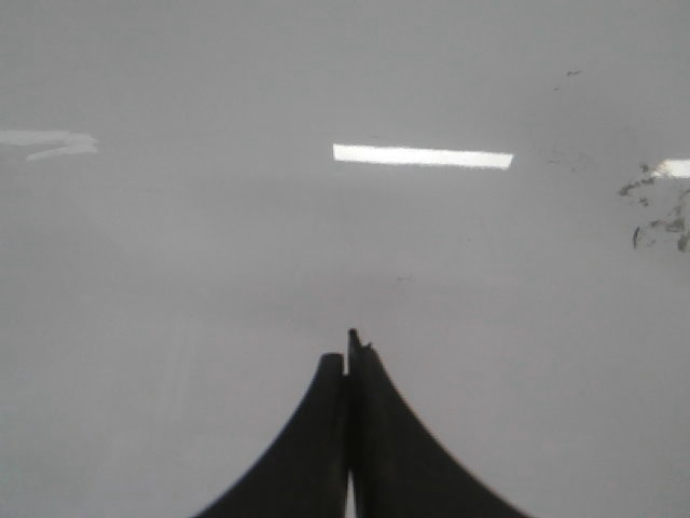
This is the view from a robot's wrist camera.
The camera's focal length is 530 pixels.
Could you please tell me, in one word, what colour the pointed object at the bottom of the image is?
Black
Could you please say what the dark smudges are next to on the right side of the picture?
The dark smudges are next to a bright white patch at the right edge.
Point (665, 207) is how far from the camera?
About 14.0in.
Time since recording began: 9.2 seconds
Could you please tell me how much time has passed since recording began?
9.2 seconds have passed since recording began.
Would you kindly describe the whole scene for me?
The view is mostly filled by a plain, pale grey surface with a few bright, elongated patches across its upper part. There are some dark smudges towards the right side. A dark, pointed shape, probably the gripper's fingers, rises from the bottom centre.
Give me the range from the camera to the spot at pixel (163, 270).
About 15.2in.
